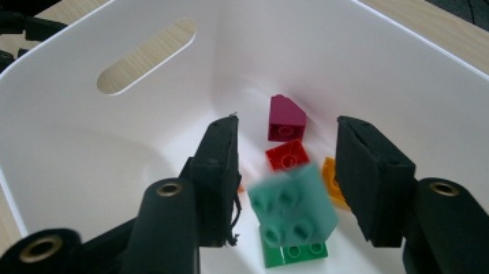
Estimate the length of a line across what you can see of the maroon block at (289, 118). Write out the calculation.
Real span ≈ 3.1 cm
Edge pixels: (269, 117), (305, 120)
Span in pixels = sqrt((305 - 269)^2 + (120 - 117)^2) = 36 px
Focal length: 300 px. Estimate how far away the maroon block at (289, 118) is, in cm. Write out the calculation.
Depth = focal length * real span / span in pixels = 300 * 3.1 / 36 = 25.8 cm
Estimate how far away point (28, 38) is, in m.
0.308
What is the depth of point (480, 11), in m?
1.186
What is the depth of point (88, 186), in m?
0.189
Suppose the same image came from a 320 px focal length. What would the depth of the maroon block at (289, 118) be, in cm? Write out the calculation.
Depth = focal length * real span / span in pixels = 320 * 3.1 / 36 = 27.6 cm
